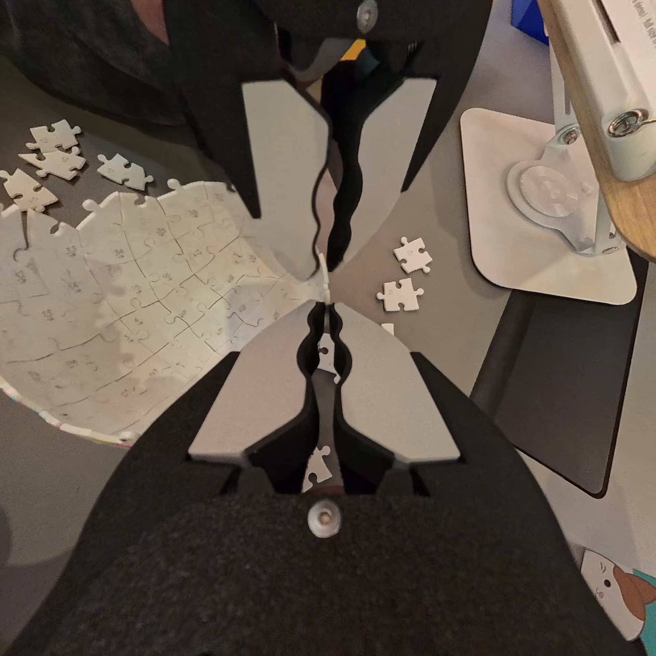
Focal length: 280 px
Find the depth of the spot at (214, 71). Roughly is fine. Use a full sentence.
Measured from the camera, the spot at (214, 71) is 0.07 m away.
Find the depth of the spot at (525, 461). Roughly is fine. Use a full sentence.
Measured from the camera, the spot at (525, 461) is 0.20 m away.
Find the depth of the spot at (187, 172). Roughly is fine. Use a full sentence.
Measured from the camera, the spot at (187, 172) is 0.24 m away.
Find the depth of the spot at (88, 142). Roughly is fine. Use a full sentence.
Measured from the camera, the spot at (88, 142) is 0.23 m away.
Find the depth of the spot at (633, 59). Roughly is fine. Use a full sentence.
Measured from the camera, the spot at (633, 59) is 0.13 m away.
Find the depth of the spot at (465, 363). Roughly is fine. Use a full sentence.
Measured from the camera, the spot at (465, 363) is 0.22 m away.
